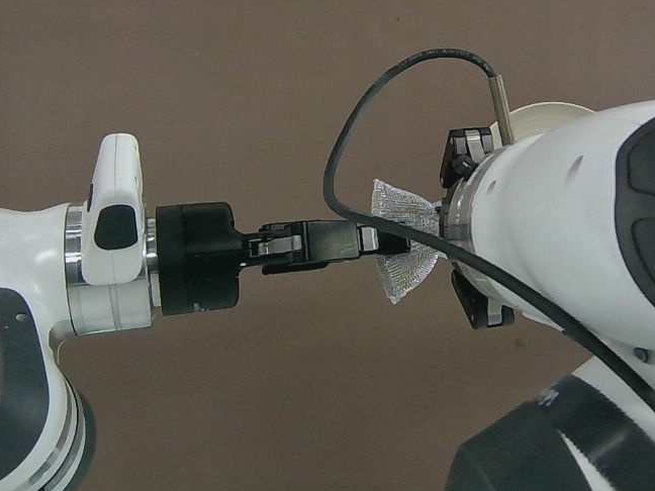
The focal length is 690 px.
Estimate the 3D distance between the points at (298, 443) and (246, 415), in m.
0.070
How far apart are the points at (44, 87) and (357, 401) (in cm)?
55.2
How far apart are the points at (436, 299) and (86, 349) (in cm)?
42.1
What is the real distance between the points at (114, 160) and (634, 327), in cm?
31.6
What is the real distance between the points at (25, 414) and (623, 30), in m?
0.770
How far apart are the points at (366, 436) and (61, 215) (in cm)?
51.2
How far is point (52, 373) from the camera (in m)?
0.400
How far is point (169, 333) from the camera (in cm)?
84.0
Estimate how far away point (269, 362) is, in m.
0.835
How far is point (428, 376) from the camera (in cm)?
83.3
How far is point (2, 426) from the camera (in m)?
0.360
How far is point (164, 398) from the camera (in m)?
0.830
